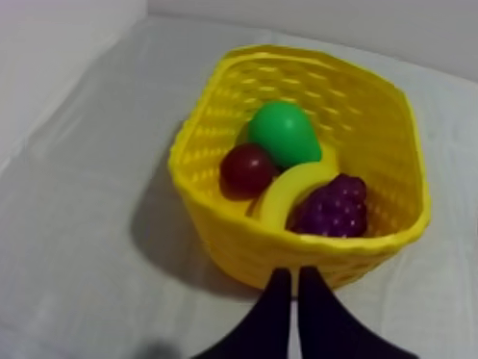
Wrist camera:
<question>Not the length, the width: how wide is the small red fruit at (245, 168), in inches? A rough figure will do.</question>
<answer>Roughly 2 inches.</answer>
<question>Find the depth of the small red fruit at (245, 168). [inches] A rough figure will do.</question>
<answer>Roughly 13 inches.</answer>
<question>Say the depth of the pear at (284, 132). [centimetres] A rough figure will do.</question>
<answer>Roughly 36 centimetres.</answer>
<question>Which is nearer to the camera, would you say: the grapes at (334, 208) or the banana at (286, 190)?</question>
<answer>The grapes.</answer>
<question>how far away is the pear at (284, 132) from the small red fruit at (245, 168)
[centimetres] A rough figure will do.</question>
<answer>Roughly 5 centimetres.</answer>
